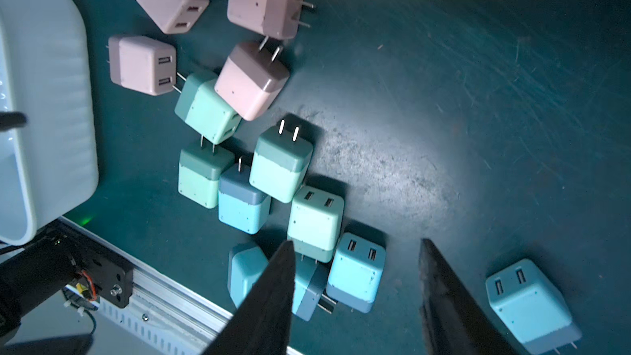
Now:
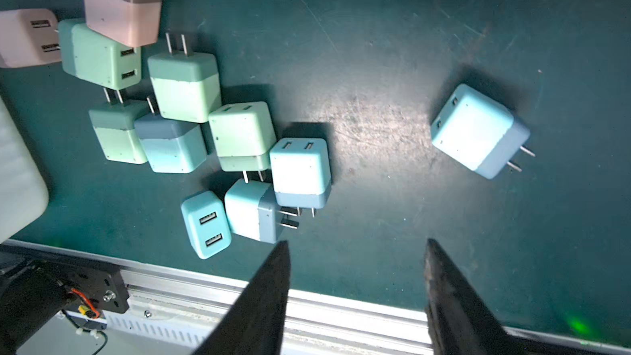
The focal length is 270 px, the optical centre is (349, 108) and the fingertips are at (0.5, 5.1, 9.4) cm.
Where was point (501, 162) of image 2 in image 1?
[548, 347]
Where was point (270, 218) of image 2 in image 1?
[314, 302]
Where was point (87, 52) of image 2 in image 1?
[204, 108]
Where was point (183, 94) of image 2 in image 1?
[279, 177]
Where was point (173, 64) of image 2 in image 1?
[282, 152]
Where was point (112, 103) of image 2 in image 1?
[202, 148]
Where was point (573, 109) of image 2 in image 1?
[619, 318]
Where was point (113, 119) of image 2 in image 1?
[202, 166]
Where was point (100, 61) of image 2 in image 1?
[213, 120]
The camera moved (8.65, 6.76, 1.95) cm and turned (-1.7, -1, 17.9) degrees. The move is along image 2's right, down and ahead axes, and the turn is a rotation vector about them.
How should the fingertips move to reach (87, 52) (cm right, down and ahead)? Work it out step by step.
In image 1: (204, 108)
Lens distortion: small
With the camera's turn undone = (204, 108) rotated by (1.7, 1, -17.9) degrees = (216, 144)
Parallax in x = 216 - 87 = 129 px
Pixels from centre = 216 - 349 = -133 px
Depth = (focal length × move right - pixels from centre × move ahead) / parallax = (270 × 8.65 - (-133) × 1.95) / 129 = (2335.5 - (-259.35)) / 129 = 2594.85 / 129 = 20.1 cm
Right of the camera ≈ -19.6 cm
Down from the camera ≈ -3.9 cm
From the fingertips = (right, down, depth) - fingertips = (-19.6, -3.9, 20.1) - (0.5, 5.1, 9.4) = (-20.1, -9.0, 10.7) cm
Between the fingers? no
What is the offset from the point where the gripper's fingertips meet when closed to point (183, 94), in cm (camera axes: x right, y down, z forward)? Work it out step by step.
In image 1: (279, 177)
Lens distortion: small
With the camera's turn undone = (279, 177) rotated by (1.7, 1, -17.9) degrees = (308, 186)
Parallax in x = 308 - 183 = 125 px
Pixels from centre = 308 - 349 = -41 px
Depth = (focal length × move right - pixels from centre × move ahead) / parallax = (270 × 8.65 - (-41) × 1.95) / 125 = (2335.5 - (-79.95)) / 125 = 2415.45 / 125 = 19.3 cm
Right of the camera = (x - centre x) × depth / focal length = (183 - 349) × 19.3 / 270 = -11.9 cm
Down from the camera = (y - centre y) × depth / focal length = (94 - 108) × 19.3 / 270 = -1.0 cm
From the fingertips = (right, down, depth) - fingertips = (-11.9, -1.0, 19.3) - (0.5, 5.1, 9.4) = (-12.4, -6.1, 9.9) cm
Between the fingers? no
